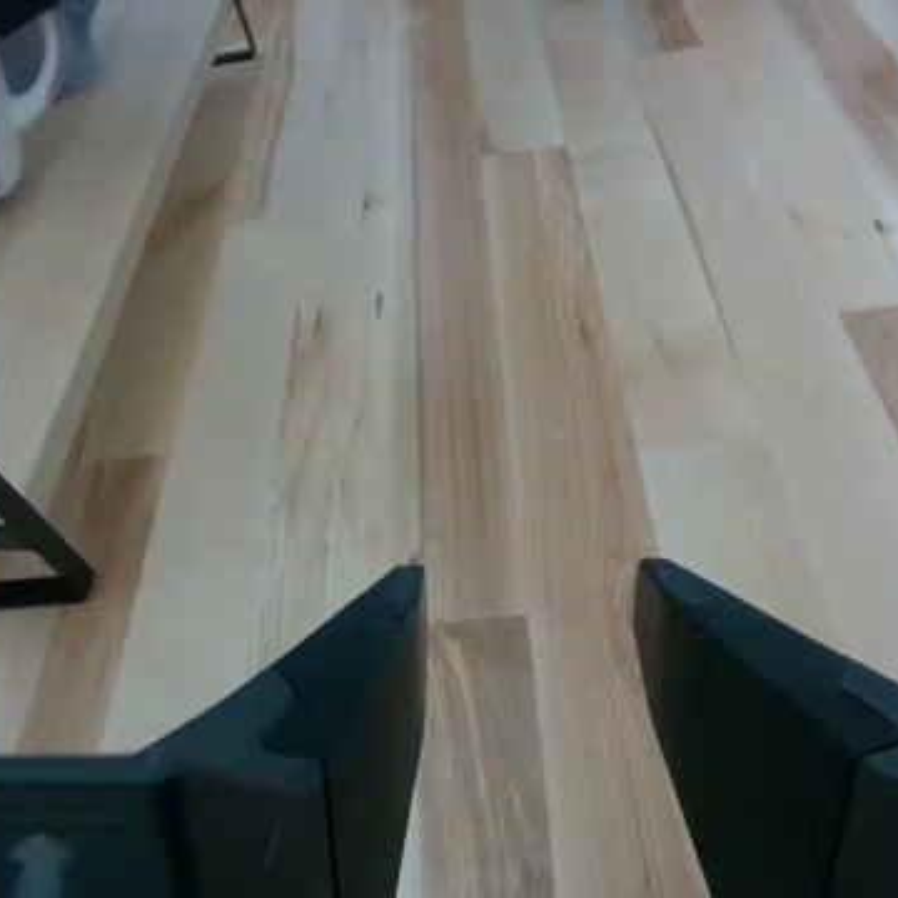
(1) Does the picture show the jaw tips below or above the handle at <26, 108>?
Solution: In the picture, the jaw tips are below the handle at <26, 108>.
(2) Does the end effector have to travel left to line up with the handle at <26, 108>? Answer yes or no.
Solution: Yes
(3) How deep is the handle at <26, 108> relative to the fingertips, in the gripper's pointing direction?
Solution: 27.4 cm along the approach axis.
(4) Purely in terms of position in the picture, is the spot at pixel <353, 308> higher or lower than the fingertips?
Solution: In the picture, the spot at pixel <353, 308> appears higher than the fingertips.
